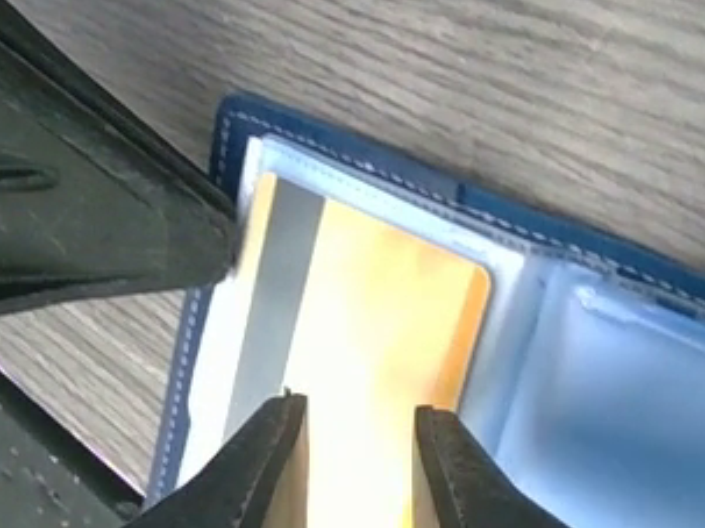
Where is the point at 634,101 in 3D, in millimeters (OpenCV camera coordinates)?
(41, -23, 145)

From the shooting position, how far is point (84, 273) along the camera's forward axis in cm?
17.5

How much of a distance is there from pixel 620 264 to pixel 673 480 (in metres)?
0.032

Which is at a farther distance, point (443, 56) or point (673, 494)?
point (443, 56)

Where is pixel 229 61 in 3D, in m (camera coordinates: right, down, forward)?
(-0.023, -0.038, 0.194)

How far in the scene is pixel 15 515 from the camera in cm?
25.6

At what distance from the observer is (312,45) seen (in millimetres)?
181

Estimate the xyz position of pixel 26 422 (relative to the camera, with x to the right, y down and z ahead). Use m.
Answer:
(-0.081, 0.040, 0.251)

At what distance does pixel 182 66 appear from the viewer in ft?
0.664

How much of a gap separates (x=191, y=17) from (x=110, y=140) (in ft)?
0.149

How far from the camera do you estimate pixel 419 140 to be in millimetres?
169

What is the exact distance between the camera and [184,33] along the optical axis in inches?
7.93

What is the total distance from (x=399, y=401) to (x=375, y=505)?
2.1cm

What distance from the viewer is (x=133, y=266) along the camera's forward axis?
0.579 ft

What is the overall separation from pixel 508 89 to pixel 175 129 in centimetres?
7.7

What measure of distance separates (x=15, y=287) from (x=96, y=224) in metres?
0.018

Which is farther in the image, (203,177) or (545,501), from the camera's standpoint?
(203,177)

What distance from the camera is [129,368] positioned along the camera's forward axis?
0.223 metres

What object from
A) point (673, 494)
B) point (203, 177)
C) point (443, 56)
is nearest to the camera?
point (673, 494)

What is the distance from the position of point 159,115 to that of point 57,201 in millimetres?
47

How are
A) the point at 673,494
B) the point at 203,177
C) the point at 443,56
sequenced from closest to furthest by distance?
the point at 673,494 < the point at 443,56 < the point at 203,177

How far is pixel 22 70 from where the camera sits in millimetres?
157

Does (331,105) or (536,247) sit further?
(331,105)
